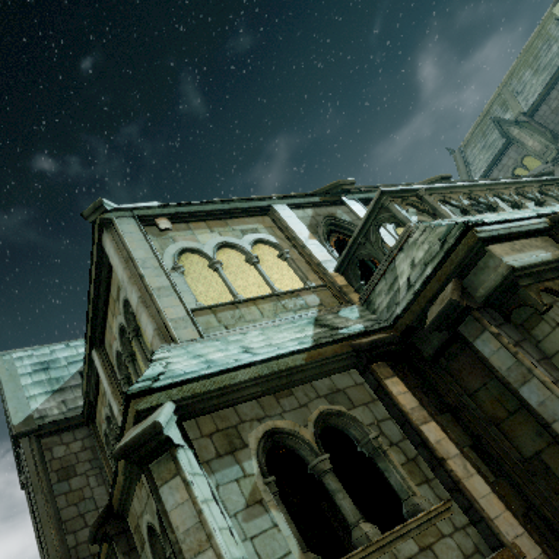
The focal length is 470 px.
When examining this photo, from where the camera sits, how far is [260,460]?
6.05 m

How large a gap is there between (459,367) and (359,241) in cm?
377

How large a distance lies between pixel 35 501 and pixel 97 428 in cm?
290

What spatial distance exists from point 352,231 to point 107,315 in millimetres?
7080

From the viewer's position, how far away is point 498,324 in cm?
725

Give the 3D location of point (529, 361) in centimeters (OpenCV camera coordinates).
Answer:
(334, 114, 683)

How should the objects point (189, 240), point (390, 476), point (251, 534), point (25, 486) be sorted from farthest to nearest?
point (25, 486) > point (189, 240) > point (390, 476) > point (251, 534)

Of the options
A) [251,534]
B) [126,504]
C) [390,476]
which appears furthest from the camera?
[126,504]

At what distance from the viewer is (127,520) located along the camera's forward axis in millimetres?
7724

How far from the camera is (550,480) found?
704 centimetres

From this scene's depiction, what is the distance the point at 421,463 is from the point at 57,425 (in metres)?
12.8

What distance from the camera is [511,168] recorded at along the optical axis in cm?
3813

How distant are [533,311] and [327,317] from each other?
3.63 metres

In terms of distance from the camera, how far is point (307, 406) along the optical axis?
275 inches

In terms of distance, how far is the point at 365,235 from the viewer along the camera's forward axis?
1070 cm

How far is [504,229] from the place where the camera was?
7.62m

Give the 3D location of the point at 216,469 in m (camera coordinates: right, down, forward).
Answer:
(-0.82, 2.42, 5.73)

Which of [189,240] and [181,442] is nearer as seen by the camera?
[181,442]

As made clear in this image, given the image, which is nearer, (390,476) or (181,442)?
(181,442)

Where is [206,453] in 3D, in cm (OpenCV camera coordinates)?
(-96, 226, 584)

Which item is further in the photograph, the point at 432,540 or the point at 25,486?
the point at 25,486

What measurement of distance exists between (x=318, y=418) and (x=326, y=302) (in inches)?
164

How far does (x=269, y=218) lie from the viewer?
12616mm
